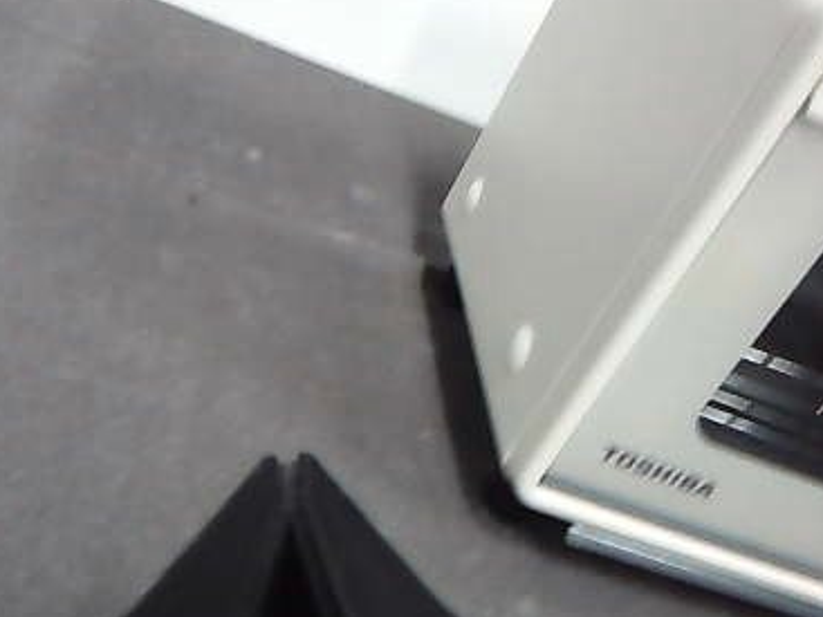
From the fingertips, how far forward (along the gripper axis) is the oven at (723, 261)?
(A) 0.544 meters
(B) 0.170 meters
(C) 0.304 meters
(B)
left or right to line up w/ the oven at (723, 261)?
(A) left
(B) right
(B)
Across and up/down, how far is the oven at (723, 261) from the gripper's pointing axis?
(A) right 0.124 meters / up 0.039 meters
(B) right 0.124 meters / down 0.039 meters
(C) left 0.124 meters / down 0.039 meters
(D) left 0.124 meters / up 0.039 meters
(B)
